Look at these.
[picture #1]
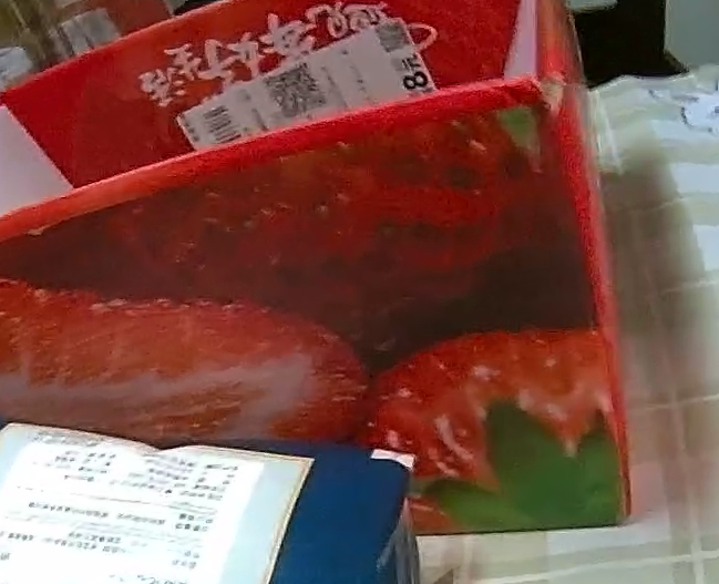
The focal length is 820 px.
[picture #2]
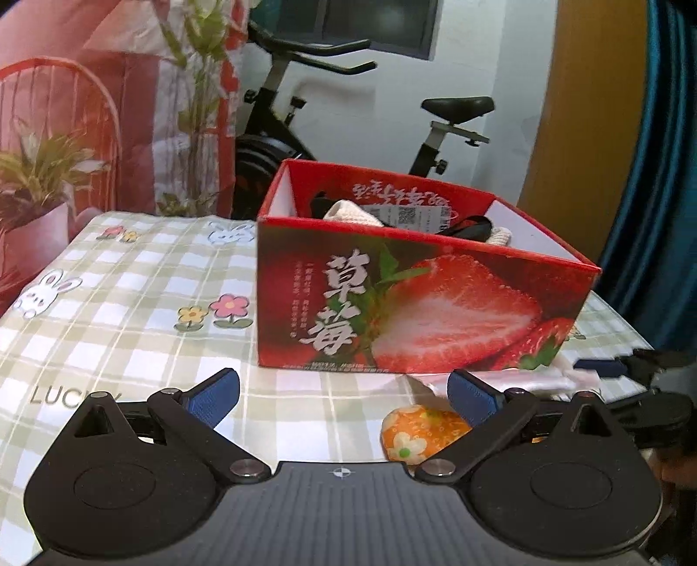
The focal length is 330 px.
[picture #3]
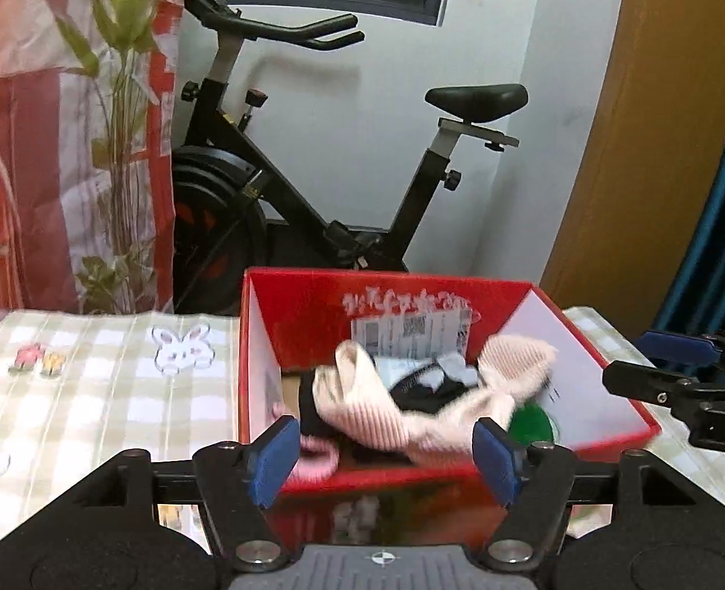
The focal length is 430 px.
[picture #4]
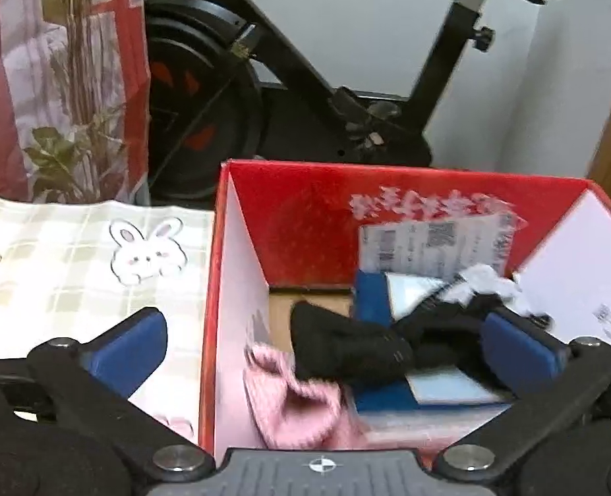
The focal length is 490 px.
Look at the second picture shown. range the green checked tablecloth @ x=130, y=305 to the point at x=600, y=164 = 102.0 centimeters
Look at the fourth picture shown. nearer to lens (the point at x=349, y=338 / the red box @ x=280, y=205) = the point at x=349, y=338
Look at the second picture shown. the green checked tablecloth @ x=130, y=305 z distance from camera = 29.3 centimeters
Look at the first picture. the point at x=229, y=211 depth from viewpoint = 18.4 centimeters
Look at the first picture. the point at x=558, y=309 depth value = 18.2 centimeters
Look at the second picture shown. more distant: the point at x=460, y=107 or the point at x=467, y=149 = the point at x=467, y=149
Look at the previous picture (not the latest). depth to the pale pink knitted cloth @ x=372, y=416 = 26.5 centimeters
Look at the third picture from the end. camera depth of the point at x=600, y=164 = 60.8 centimeters
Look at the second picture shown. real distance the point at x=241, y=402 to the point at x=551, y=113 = 87.3 centimeters
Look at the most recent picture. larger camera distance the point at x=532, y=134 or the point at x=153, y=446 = the point at x=532, y=134
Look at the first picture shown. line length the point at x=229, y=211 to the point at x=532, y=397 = 8.4 centimeters
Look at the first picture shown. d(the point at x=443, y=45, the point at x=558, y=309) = 22.8 centimeters
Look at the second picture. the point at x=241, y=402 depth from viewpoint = 22.9 centimeters
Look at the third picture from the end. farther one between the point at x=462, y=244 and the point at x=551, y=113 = the point at x=551, y=113
